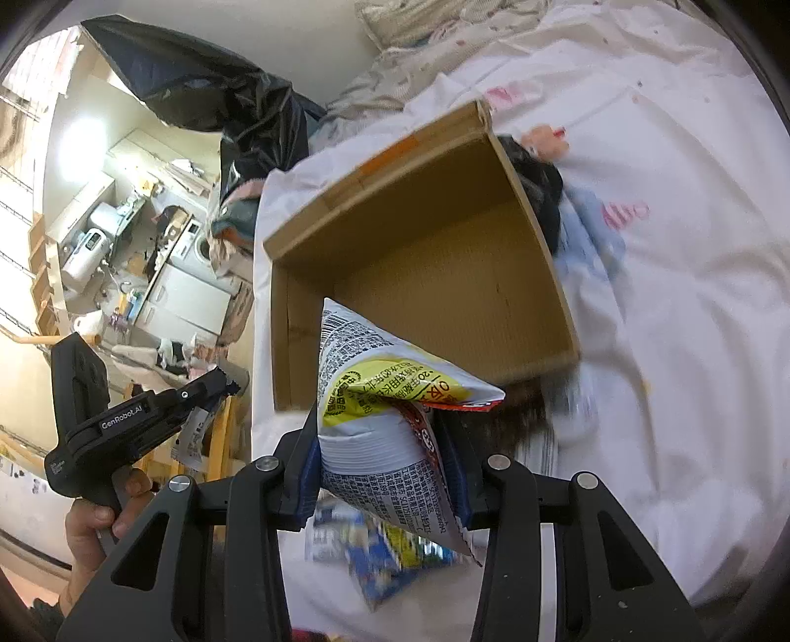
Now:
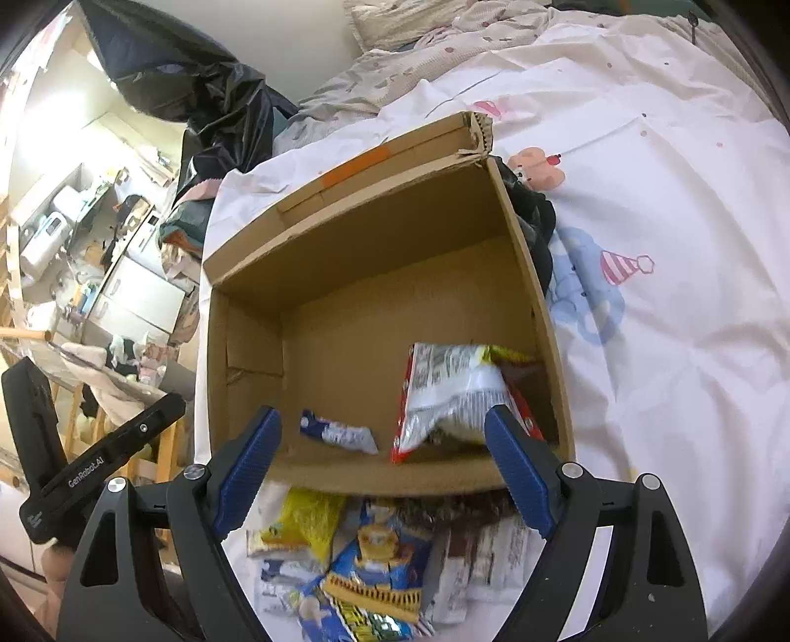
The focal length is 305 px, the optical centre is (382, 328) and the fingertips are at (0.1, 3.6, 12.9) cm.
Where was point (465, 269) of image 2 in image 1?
[488, 230]
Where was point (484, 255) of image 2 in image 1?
[501, 216]
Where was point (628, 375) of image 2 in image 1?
[634, 304]
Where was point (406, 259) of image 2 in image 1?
[438, 226]
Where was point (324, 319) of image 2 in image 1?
[373, 284]
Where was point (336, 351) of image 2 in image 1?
[385, 309]
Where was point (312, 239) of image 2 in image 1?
[359, 210]
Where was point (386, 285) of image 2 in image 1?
[424, 249]
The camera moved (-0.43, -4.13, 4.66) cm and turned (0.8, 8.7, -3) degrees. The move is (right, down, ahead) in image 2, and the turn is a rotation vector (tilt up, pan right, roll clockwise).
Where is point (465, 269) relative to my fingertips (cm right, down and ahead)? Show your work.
In image 1: (488, 230)
Lens distortion: too large to triangulate
Depth: about 25.8 cm
Right of the camera: about 7.3 cm
Down from the camera: about -5.2 cm
From the fingertips = (right, down, depth) - fingertips = (7.3, -5.2, 25.8) - (0.1, 3.6, 12.9) = (7.2, -8.8, 12.9) cm
Is that point where the fingertips would close? no
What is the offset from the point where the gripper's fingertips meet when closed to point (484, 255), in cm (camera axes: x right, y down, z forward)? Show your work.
In image 1: (501, 216)
Lens distortion: too large to triangulate
Depth: about 25.2 cm
Right of the camera: about 8.9 cm
Down from the camera: about -6.4 cm
From the fingertips = (right, down, depth) - fingertips = (8.9, -6.4, 25.2) - (0.1, 3.6, 12.9) = (8.8, -10.0, 12.3) cm
Is that point where the fingertips would close? no
